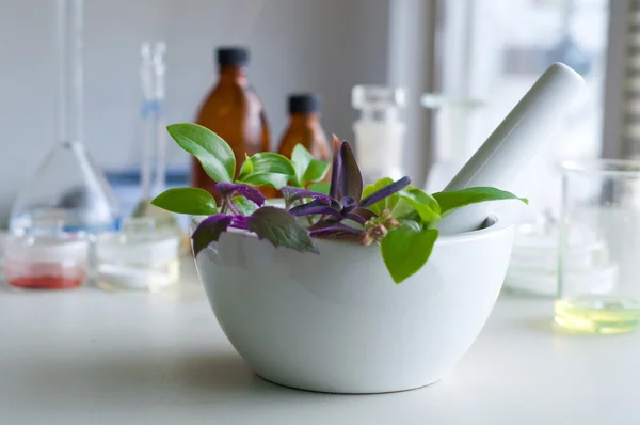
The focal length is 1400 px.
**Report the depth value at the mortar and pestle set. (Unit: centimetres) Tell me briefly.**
Estimated at 53.8cm.

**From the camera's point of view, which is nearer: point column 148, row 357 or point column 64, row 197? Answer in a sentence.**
Point column 148, row 357 is nearer the lens.

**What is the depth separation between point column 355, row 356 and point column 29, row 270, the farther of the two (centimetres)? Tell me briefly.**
Close to 20.8cm.

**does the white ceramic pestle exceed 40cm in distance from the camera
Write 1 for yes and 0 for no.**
1

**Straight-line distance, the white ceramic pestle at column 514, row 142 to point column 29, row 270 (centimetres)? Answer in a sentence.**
I get 29.7cm.

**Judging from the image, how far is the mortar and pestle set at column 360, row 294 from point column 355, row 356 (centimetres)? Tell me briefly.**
About 2.8cm.

